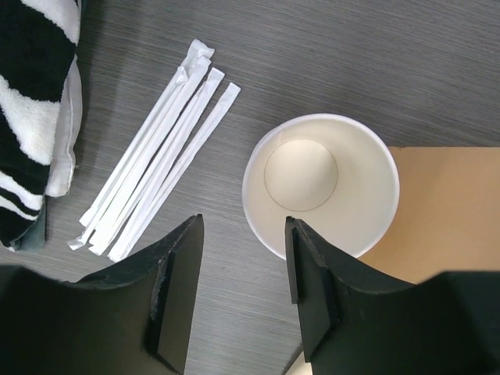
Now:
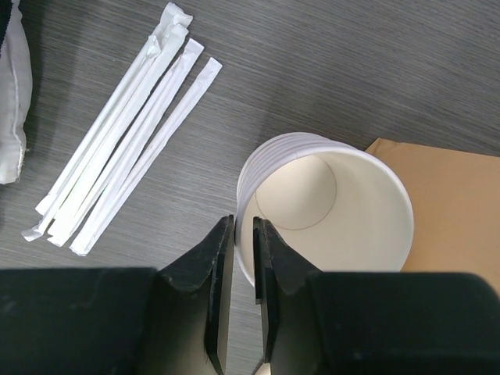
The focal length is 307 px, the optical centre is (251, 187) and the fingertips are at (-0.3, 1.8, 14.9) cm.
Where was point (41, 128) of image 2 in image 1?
[87, 149]
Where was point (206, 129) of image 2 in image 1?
[228, 144]
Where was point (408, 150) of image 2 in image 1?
[412, 152]
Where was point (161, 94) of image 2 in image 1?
[188, 116]
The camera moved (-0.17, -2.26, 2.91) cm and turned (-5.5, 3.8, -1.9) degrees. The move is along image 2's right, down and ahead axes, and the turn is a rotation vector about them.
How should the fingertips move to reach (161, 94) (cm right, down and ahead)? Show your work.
In image 1: (188, 116)
Lens distortion: small
Without the rotation = (188, 116) rotated by (5.5, -3.8, 1.9) degrees = (167, 80)
Parallax in y = 80 - 94 = -14 px
Pixels from centre = 80 - 187 = -107 px
Depth = (focal length × move down - pixels from centre × move ahead) / parallax = (307 × (-2.26) - (-107) × 2.91) / (-14) = (-693.82 - (-311.37)) / (-14) = -382.45 / (-14) = 27.3 cm
Right of the camera = (x - centre x) × depth / focal length = (161 - 251) × 27.3 / 307 = -8.0 cm
Down from the camera = (y - centre y) × depth / focal length = (94 - 187) × 27.3 / 307 = -8.3 cm
From the fingertips = (right, down, depth) - fingertips = (-8.0, -8.3, 27.3) - (-0.3, 1.8, 14.9) = (-7.7, -10.1, 12.4) cm
Would the fingertips close on that exact spot? no
